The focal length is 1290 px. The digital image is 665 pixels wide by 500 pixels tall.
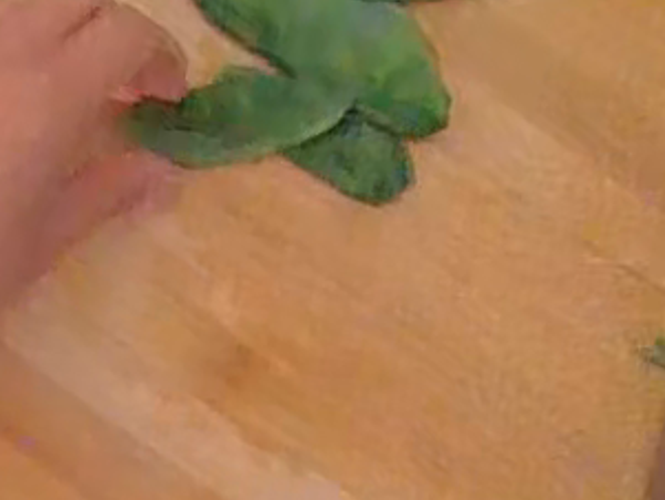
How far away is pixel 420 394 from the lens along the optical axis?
0.40m

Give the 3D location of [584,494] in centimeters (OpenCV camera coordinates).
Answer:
(7.7, 7.6, 40.5)

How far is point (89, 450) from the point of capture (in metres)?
0.39

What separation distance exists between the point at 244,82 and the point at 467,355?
109 millimetres

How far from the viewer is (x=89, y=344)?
0.39 m

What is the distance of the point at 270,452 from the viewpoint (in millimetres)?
395

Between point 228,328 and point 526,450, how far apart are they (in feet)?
0.33

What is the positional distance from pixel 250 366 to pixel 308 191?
5.7cm

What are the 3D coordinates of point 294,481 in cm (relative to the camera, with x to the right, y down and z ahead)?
(-1.1, 7.1, 39.5)

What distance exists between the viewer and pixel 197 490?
0.39 meters

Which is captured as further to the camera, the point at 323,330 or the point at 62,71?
the point at 323,330

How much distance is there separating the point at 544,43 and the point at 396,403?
12.2 centimetres

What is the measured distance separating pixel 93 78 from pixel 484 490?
0.573 ft

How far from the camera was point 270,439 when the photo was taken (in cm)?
39.6

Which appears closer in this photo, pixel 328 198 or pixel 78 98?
pixel 78 98

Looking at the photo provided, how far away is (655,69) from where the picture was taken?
0.42 meters

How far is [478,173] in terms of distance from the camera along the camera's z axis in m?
0.41

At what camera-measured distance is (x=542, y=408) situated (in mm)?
409

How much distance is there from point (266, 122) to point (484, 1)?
7.8 cm

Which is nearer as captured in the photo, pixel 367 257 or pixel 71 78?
pixel 71 78

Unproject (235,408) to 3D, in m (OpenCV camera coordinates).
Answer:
(-0.030, 0.049, 0.397)
